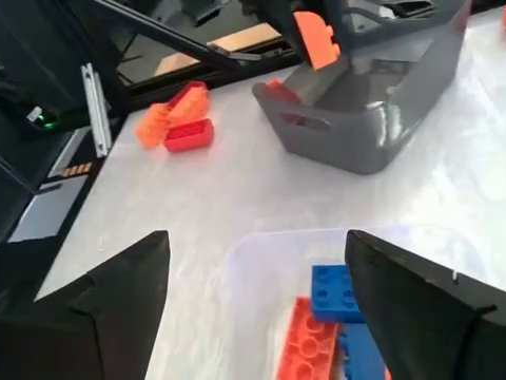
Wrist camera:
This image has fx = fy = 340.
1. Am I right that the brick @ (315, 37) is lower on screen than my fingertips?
No.
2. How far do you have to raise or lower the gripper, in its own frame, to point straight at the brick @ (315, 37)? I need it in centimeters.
It's 7.4 centimeters up in the gripper's frame.
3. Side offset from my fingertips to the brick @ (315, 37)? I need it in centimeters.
Around 6.5 centimeters right.
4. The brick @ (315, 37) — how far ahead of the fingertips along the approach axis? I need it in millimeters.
208 millimeters or so.
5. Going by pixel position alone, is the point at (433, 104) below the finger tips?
No.
